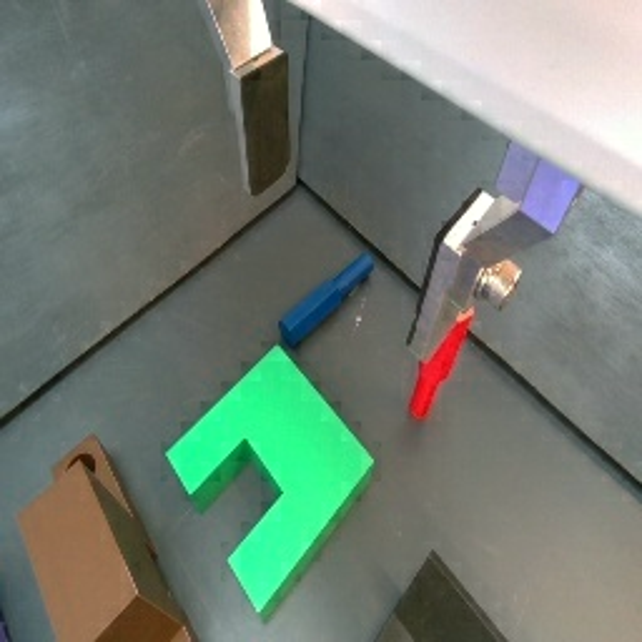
The range from the camera to the red rod at [440, 364] is 26 centimetres.
Depth-wise, of pixel [84, 23] and pixel [372, 242], the nearer is pixel [84, 23].
The nearer to the camera, of the blue rod at [327, 302] and pixel [327, 144], is the blue rod at [327, 302].
In camera coordinates, pixel [151, 151] has a depth of 34 centimetres.
Judging by eye, pixel [176, 159] is 36 centimetres from the camera.
